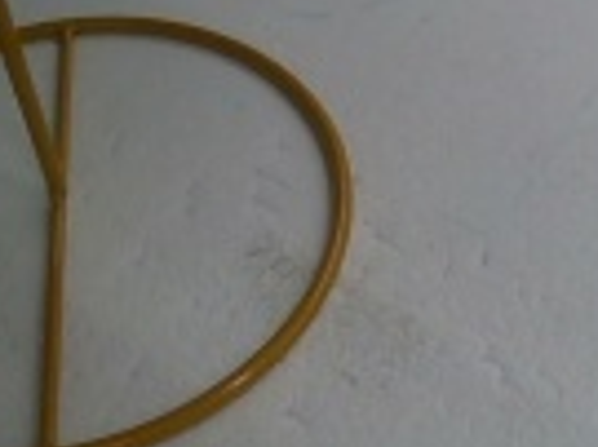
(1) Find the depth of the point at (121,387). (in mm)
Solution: 225
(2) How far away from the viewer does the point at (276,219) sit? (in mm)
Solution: 256
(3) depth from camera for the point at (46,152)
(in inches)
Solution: 9.9
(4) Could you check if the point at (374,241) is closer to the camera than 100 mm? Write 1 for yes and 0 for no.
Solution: 0
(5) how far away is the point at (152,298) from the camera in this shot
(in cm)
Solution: 24.1
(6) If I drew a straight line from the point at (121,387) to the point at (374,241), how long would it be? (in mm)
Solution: 74
